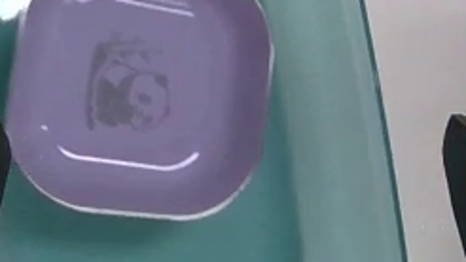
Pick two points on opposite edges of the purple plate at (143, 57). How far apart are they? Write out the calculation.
Physical span ≈ 14.4 cm
Edges: (13, 66), (267, 99)
Span in the image = √((267 − 13)² + (99 − 66)²) = 256 px
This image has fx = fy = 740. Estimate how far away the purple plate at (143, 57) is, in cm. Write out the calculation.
Depth = focal length × physical span ÷ span in the image = 740 × 14.4 ÷ 256 = 41.6 cm
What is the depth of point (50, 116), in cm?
41.3
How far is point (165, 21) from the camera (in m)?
0.444
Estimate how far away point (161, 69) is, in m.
0.444
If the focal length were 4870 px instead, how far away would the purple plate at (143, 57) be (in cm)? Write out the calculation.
Depth = focal length × physical span ÷ span in the image = 4870 × 14.4 ÷ 256 = 273.9 cm
